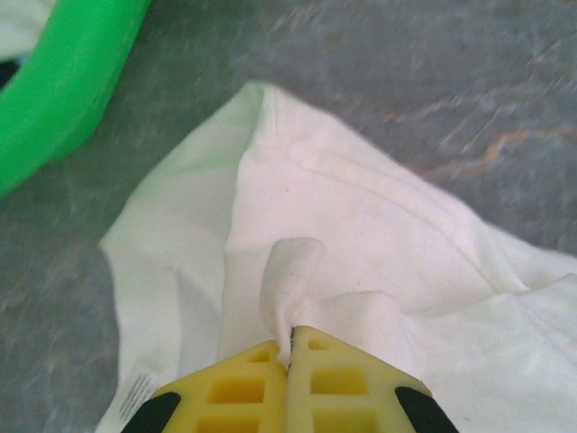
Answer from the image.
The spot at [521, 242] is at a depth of 201 mm.
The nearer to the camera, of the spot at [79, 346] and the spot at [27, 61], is the spot at [27, 61].
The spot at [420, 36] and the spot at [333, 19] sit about 52 mm from each other.
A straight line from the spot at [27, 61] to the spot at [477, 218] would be 204 mm long.
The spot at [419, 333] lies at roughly 176 mm from the camera.
